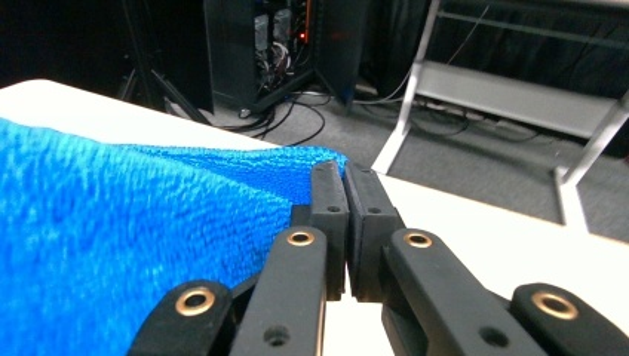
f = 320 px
pixel 521,189 z distance from camera	1.35 meters
pixel 564,86 camera distance	1.49 meters
pixel 285,276 depth value	0.06 meters
sensor-to-pixel 393,190 distance	0.33 meters
closer to camera (pixel 549,141 vs pixel 453,266)	pixel 453,266
depth of pixel 193,17	1.23 meters
